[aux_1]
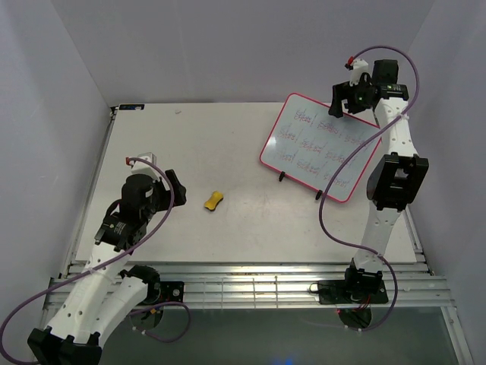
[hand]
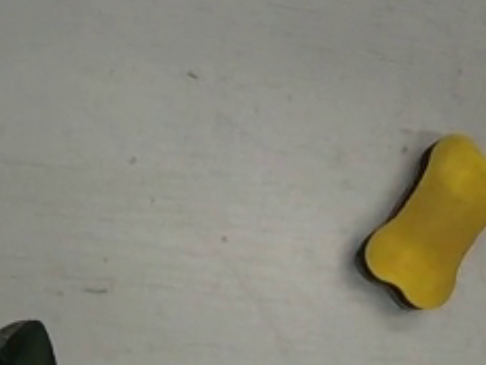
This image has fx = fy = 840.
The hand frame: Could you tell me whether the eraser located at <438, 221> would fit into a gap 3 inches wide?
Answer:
yes
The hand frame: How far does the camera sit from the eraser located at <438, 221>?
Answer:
around 13.3 inches
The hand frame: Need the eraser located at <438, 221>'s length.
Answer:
around 2.8 inches
